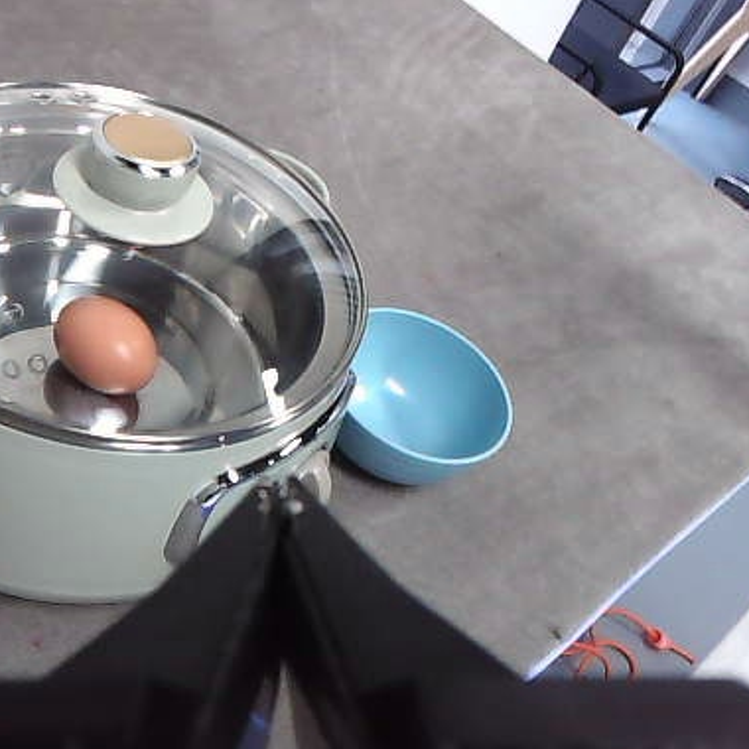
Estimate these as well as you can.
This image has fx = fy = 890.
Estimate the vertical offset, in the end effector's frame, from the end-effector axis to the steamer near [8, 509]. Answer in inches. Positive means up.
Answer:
-4.7
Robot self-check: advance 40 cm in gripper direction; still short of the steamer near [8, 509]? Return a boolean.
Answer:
false
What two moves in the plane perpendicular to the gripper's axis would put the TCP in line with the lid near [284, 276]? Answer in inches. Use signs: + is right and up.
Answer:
0.1, -2.7
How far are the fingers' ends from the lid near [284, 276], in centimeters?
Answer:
35.4
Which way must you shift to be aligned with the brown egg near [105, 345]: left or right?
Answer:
left
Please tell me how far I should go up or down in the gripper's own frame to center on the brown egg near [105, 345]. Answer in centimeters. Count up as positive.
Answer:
-8.9
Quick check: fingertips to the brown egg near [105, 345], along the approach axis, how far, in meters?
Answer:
0.296
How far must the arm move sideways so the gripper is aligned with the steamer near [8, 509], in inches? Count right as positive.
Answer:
-4.2
